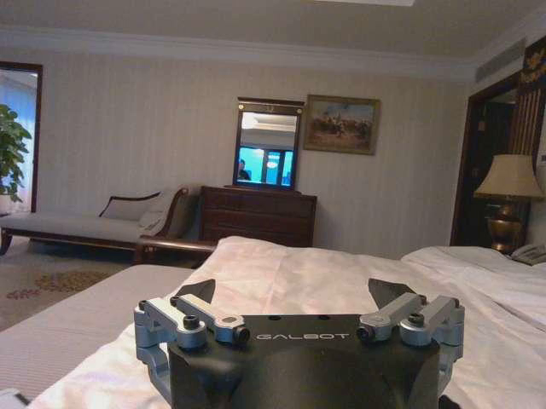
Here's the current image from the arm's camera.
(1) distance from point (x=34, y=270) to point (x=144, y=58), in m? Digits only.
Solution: 2.40
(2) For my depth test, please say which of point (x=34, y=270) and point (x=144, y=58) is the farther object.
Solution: point (x=144, y=58)
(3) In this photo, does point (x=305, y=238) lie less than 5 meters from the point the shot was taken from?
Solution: Yes.
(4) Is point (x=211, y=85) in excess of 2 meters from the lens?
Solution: Yes.
